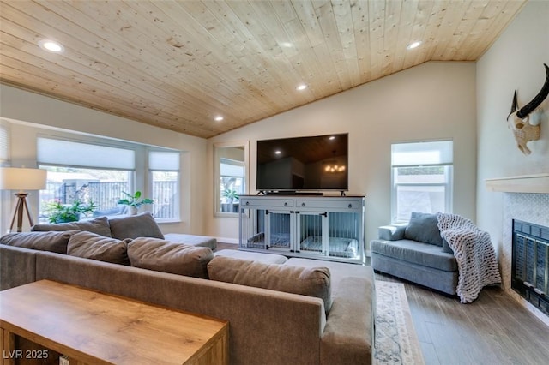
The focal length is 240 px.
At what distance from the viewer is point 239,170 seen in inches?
209

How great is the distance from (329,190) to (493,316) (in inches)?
95.5

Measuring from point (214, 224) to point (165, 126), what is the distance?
2313 mm

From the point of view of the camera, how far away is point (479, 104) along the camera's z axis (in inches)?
139

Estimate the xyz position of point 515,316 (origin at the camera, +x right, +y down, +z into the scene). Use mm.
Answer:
(2277, 1271, 2299)

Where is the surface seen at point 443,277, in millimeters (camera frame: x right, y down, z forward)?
(1896, 1061, 2719)

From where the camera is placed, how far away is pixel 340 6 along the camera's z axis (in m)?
2.33

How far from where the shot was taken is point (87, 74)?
272cm

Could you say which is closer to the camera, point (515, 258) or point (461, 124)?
point (515, 258)

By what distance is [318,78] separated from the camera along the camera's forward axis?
3721 mm

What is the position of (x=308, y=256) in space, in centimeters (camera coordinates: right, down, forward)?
(56, 122, 398)

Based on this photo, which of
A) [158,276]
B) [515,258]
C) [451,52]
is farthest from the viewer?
[451,52]

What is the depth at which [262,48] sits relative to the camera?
277cm

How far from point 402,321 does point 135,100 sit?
413 cm

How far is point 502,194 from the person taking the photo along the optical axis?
2.94 metres

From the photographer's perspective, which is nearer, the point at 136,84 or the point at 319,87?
the point at 136,84

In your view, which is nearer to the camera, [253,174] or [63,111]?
[63,111]

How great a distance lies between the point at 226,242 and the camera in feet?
17.3

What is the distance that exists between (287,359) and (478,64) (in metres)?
4.64

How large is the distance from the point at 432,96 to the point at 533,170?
6.28 feet

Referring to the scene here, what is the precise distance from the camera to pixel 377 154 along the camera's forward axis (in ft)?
13.6

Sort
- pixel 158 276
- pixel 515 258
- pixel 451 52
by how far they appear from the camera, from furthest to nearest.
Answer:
pixel 451 52 > pixel 515 258 > pixel 158 276

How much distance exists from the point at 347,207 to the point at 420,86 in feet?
7.52
